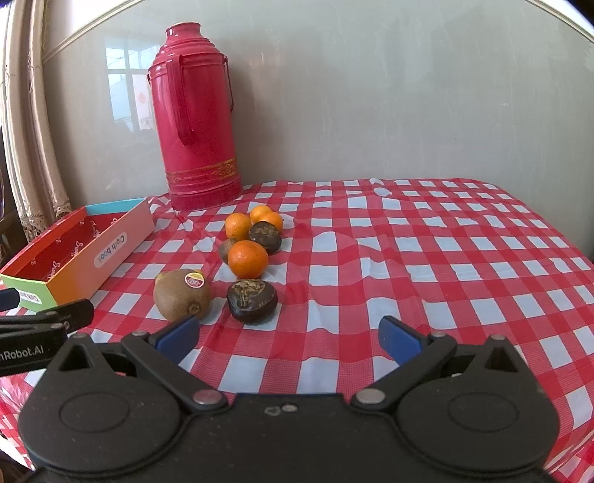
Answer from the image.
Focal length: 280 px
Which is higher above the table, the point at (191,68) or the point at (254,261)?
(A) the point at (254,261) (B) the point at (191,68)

B

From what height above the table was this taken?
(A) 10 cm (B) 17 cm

B

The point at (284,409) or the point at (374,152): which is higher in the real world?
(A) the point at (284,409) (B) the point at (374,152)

A

